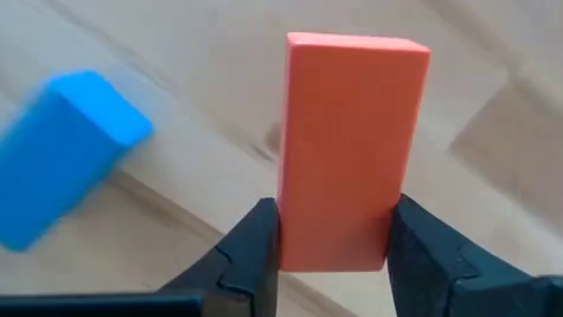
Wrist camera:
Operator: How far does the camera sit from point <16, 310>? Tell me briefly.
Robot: Approximately 0.036 metres.
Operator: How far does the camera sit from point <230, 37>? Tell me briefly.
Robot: Approximately 0.146 metres.
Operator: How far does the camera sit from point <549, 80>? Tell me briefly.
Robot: Approximately 0.151 metres.
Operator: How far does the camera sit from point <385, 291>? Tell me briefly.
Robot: Approximately 0.185 metres.
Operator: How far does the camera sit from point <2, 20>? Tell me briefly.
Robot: Approximately 0.144 metres.
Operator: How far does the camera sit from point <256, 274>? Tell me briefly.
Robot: Approximately 0.068 metres.
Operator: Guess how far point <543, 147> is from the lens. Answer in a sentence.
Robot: It's roughly 0.160 metres from the lens.
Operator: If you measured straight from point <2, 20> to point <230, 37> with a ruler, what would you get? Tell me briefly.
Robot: Roughly 0.085 metres in a straight line.
